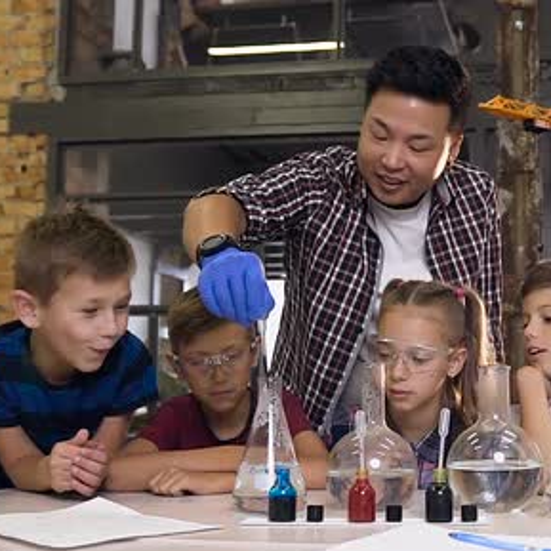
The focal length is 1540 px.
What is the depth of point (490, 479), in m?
1.79
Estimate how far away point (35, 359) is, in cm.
225.7
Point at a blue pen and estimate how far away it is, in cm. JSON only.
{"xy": [517, 548], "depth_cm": 148.8}
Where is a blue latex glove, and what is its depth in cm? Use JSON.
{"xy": [235, 286], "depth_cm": 201.0}
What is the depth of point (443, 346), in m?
2.31
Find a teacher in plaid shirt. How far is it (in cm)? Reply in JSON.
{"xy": [357, 229], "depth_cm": 254.1}
